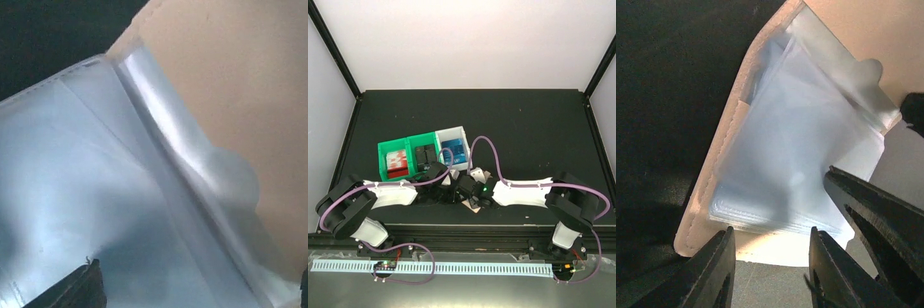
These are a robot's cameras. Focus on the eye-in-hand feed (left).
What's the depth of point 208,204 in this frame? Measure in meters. Roughly 0.099 meters from the viewpoint.
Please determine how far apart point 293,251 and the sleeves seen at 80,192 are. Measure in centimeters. Looks like 6.4 centimeters.
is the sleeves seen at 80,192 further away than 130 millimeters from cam No.
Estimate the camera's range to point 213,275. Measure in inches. It's 3.8 inches away.
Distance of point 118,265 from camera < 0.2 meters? Yes.
